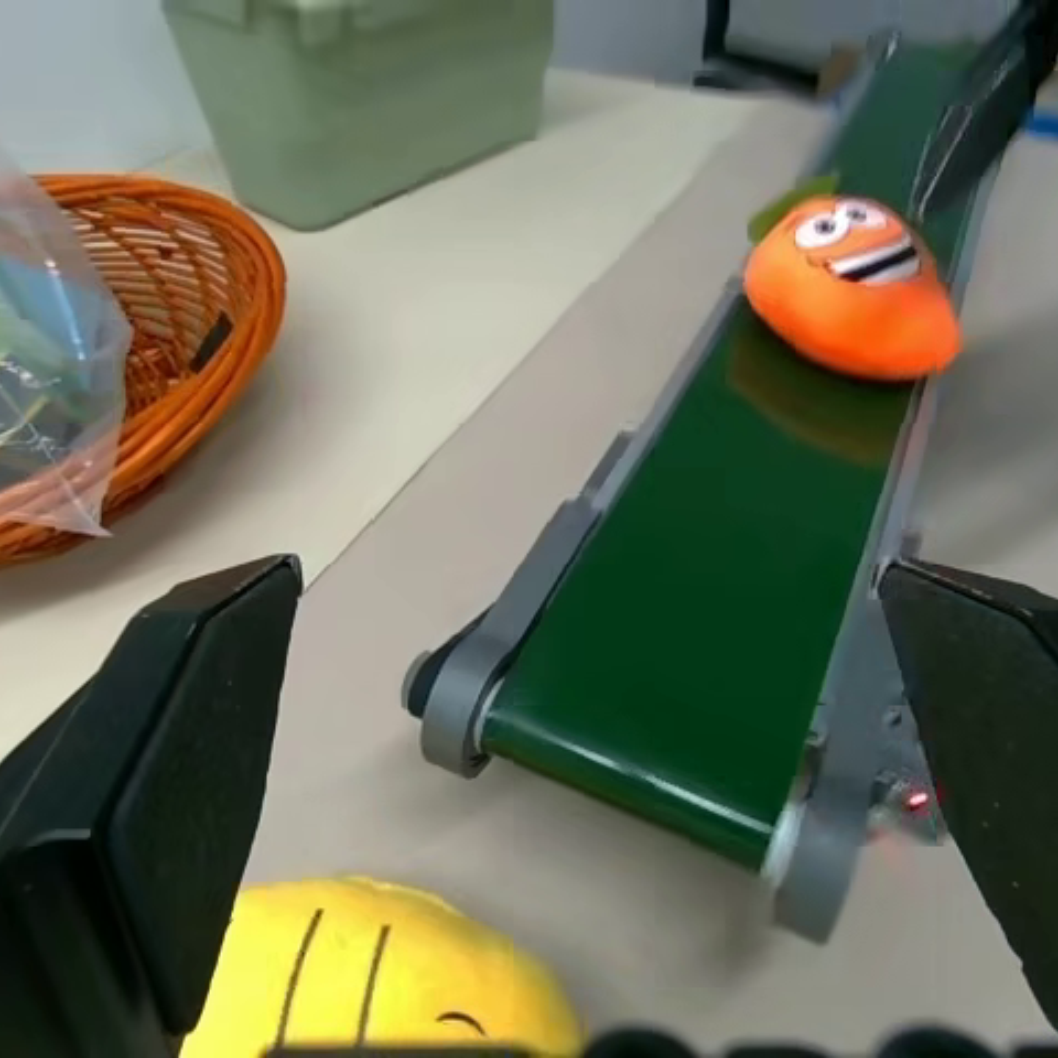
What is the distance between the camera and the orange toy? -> ~318 mm
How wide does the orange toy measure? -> ~85 mm
